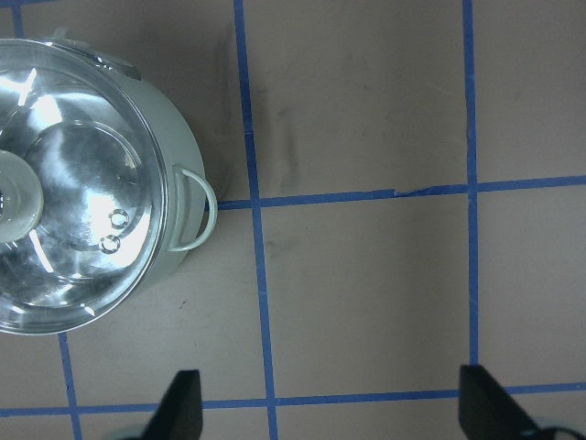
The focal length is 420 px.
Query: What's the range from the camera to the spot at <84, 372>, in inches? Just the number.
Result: 20.0
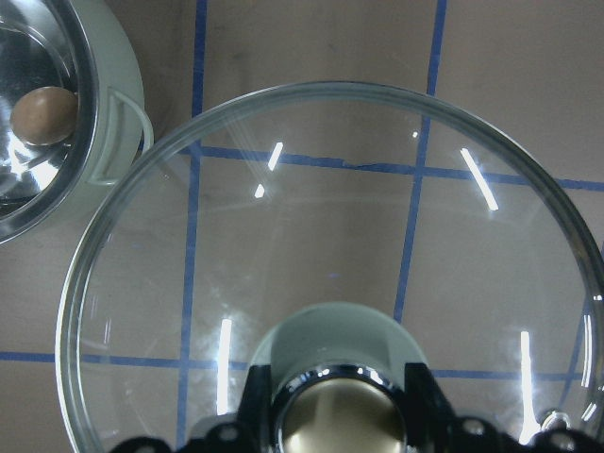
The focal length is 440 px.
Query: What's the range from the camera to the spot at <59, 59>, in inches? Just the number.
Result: 15.0
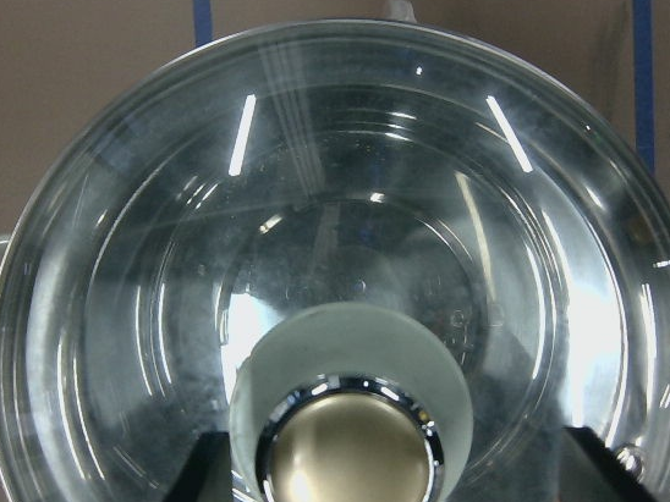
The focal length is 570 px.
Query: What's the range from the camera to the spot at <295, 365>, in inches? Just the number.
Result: 5.7
